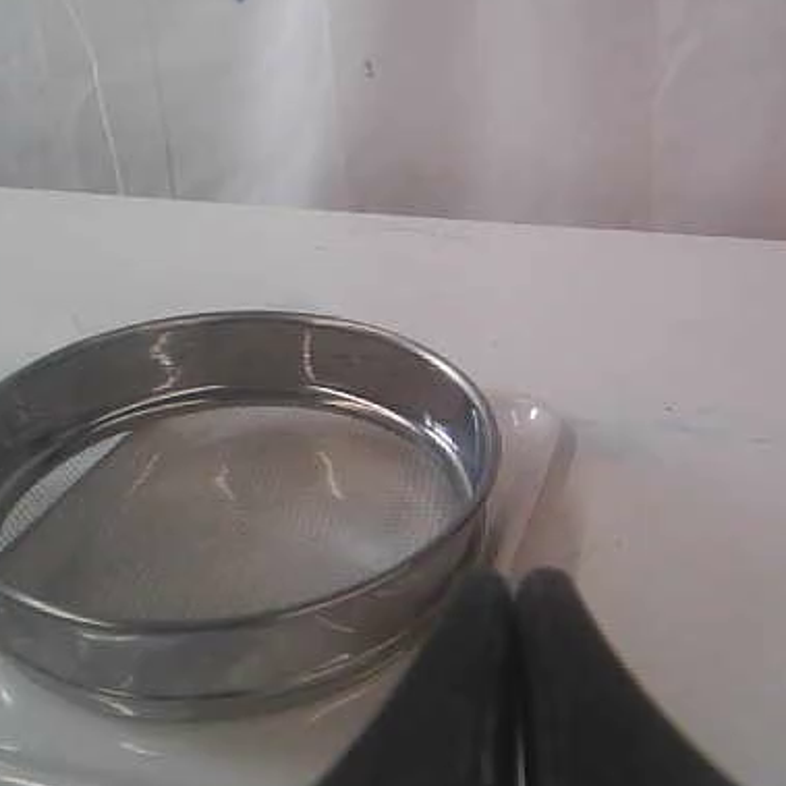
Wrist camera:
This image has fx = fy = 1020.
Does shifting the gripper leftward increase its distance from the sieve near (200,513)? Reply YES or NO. NO
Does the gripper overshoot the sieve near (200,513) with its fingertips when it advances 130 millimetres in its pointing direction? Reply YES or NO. NO
